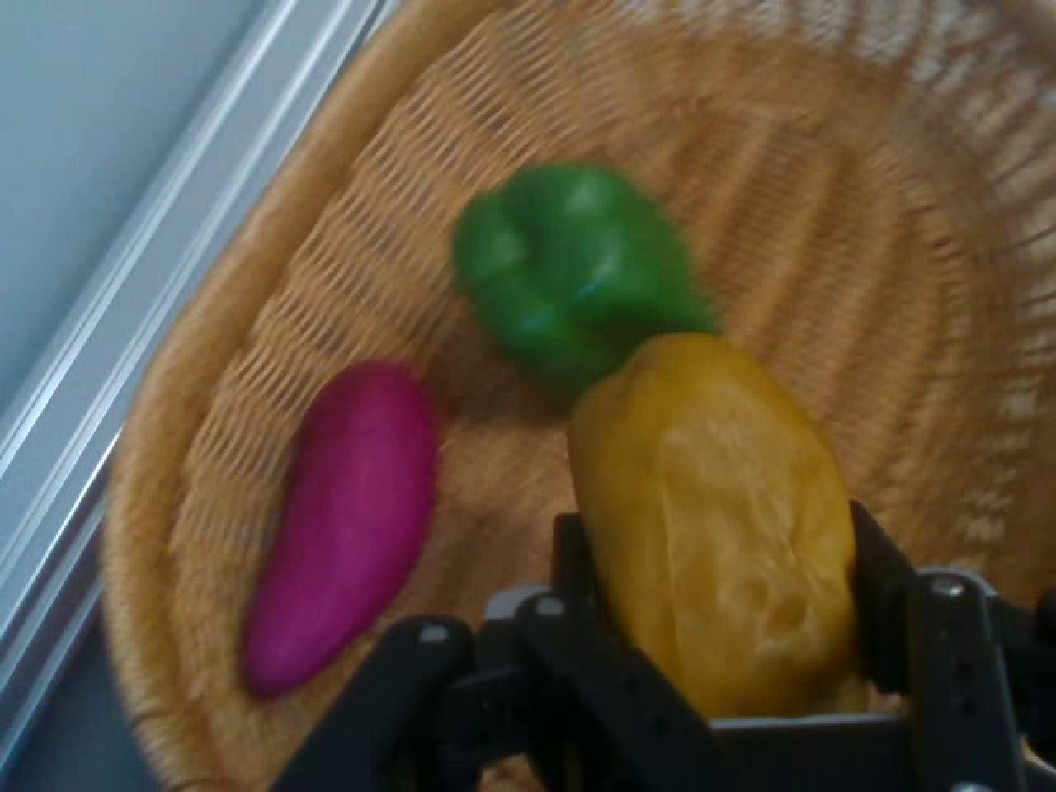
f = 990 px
Input: If the purple eggplant should be pushed toward the green pepper at (570,273), do the fingers go on its left or right side in the camera image?
Output: left
Input: Would a right-to-left scan of this photo reach the yellow pepper at (718,520) before the purple eggplant?
Output: yes
Input: If a loop walks image rows from top to bottom, which of the yellow pepper at (718,520) or the green pepper at (570,273) does it hit last?
Output: the yellow pepper
Input: In a NumPy image array indexed as img[row, col] with row 0 at the top, is the row index of the purple eggplant larger than that of the green pepper at (570,273)?
Output: yes
Input: Suppose two copies of the basket at (858,183) slid sideways at the same speed in opposite directions. Which way, right or left, is the one that exits the photo first going?
Output: right
